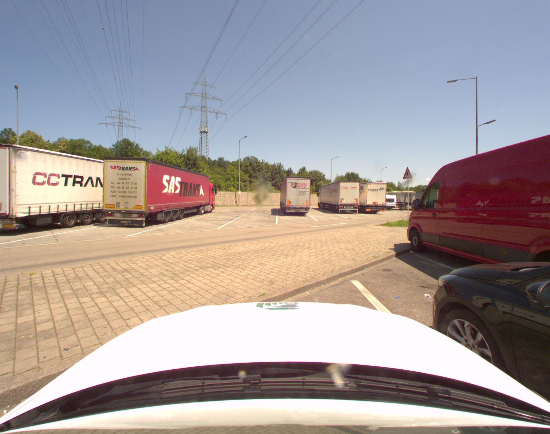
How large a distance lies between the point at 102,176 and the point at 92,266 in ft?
45.8

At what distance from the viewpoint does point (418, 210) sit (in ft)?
26.0

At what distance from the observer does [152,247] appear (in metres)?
8.92

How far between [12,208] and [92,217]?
5.13m

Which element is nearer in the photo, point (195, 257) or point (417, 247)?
point (195, 257)

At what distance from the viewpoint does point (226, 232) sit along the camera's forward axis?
13.4 meters

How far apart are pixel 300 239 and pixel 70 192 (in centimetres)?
1332

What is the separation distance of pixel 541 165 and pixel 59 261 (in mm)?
10136

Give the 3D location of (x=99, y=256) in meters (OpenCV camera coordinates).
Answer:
(-4.93, 1.08, 7.39)

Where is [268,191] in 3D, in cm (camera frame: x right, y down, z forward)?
(-143, -552, 5738)

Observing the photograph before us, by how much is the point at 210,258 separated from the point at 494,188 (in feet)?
20.3

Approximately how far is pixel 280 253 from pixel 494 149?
205 inches

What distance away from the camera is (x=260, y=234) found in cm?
1238

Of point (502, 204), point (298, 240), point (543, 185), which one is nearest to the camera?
point (543, 185)

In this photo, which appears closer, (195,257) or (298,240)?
(195,257)

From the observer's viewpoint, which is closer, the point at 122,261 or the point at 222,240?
the point at 122,261

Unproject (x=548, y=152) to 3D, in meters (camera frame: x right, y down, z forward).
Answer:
(4.07, -0.96, 3.86)

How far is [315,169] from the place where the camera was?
73.9 metres

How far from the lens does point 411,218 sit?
8.50 meters

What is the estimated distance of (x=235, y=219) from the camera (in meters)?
21.6

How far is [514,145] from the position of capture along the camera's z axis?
4.51m

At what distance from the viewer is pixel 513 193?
4449 millimetres

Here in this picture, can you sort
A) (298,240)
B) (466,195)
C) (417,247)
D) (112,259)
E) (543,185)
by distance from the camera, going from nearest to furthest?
(543,185) → (466,195) → (112,259) → (417,247) → (298,240)
